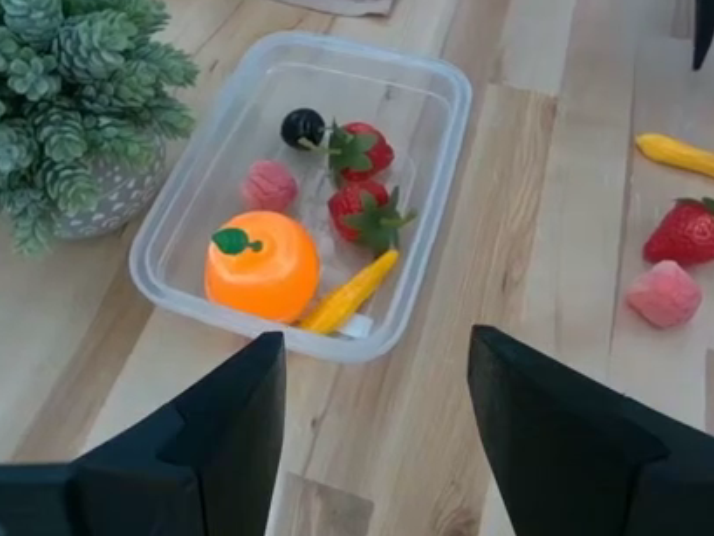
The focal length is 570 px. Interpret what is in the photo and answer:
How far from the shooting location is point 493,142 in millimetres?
341

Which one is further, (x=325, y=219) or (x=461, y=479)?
(x=325, y=219)

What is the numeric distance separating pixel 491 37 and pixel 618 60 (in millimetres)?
83

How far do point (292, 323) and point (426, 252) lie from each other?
2.94 inches

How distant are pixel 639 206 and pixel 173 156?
0.268 m

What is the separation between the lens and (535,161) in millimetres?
335

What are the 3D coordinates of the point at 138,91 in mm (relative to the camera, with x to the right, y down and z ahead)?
(-92, -74, 229)

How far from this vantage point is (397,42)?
0.383m

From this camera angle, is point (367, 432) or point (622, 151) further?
point (622, 151)

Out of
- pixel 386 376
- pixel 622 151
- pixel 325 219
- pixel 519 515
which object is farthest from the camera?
pixel 622 151

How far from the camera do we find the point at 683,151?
32.7cm

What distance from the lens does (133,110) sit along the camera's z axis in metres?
0.242

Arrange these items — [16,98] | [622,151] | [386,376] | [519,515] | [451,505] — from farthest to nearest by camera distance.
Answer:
[622,151] → [386,376] → [451,505] → [16,98] → [519,515]

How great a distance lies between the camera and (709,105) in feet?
1.178

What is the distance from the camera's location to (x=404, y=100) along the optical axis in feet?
1.170

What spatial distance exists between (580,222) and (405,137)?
4.33 inches

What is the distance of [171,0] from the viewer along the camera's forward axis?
40.2 centimetres

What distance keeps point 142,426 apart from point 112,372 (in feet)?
0.725

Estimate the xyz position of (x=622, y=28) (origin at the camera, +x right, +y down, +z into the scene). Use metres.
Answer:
(0.181, -0.164, 0.393)

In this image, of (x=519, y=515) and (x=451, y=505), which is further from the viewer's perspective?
(x=451, y=505)

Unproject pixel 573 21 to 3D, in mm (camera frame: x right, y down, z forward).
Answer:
(149, -171, 396)

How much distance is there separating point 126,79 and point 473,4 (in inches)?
10.86

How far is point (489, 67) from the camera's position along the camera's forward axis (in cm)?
37.3
